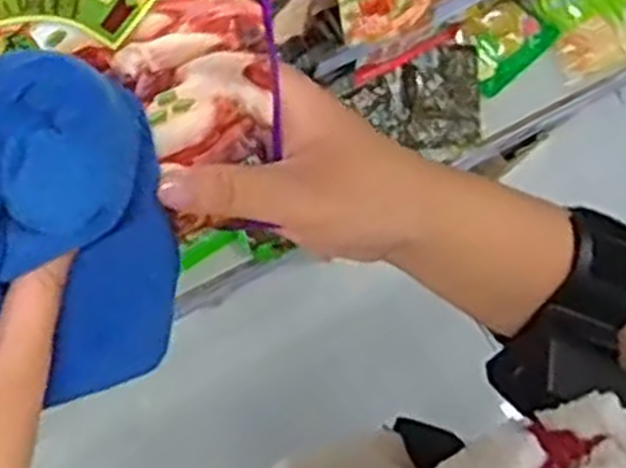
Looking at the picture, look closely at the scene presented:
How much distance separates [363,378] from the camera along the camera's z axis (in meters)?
1.462

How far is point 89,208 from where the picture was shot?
294 mm

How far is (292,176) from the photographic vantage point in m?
0.346

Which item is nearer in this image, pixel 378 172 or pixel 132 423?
pixel 378 172

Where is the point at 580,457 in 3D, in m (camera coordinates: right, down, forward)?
(0.077, 0.064, 0.292)

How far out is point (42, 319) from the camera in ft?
1.046

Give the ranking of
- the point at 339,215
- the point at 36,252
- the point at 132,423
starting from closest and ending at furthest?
the point at 36,252 → the point at 339,215 → the point at 132,423

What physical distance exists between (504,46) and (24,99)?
1275 millimetres

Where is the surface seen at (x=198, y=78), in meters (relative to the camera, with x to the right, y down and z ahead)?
(-0.041, -0.056, 0.336)

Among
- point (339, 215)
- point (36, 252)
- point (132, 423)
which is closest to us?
point (36, 252)

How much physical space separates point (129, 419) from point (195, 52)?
1.169 m

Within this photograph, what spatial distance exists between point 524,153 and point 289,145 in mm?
1245

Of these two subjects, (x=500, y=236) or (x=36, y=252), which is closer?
(x=36, y=252)

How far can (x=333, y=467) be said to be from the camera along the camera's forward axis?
20.41 inches

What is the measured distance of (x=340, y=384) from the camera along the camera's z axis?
4.799 feet

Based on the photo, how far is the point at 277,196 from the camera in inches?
13.49

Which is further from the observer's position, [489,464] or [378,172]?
[378,172]

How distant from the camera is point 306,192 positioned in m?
0.348

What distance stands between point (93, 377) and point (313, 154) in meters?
0.115

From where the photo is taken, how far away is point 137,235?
0.339 metres

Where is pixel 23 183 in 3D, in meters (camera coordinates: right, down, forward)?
(-0.091, -0.016, 0.294)

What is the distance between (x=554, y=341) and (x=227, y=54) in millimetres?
167

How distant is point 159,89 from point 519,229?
0.156 meters
